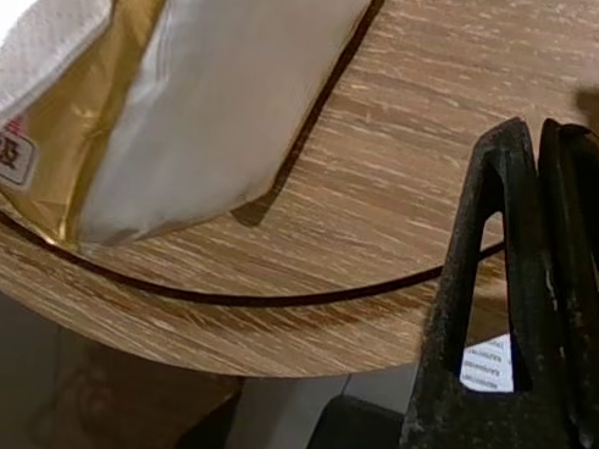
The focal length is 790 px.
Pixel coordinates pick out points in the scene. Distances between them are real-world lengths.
how far apart the spot at x=400, y=248 and the spot at x=275, y=100 4.3 cm.
I'd like to know the distance between the spot at x=136, y=78 and the spot at x=333, y=342. 8.2 cm.
distance from the spot at x=340, y=161 to the spot at x=94, y=310? 9.0 cm.
How far is the spot at x=94, y=310 from me, looking through this camera? 23.1 cm.
Work out how far the spot at x=136, y=78 is from the camera's viewpoint. 14.1 cm.
